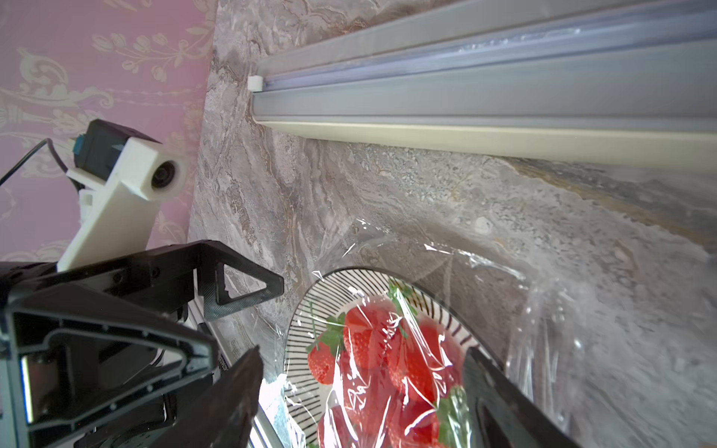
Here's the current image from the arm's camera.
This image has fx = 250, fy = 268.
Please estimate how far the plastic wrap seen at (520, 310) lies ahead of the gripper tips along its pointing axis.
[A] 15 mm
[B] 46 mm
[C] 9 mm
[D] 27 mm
B
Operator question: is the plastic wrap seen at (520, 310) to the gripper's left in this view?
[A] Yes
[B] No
B
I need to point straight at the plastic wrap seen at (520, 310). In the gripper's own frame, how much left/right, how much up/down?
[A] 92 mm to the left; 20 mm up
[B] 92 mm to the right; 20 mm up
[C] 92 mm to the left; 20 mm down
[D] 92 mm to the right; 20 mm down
D
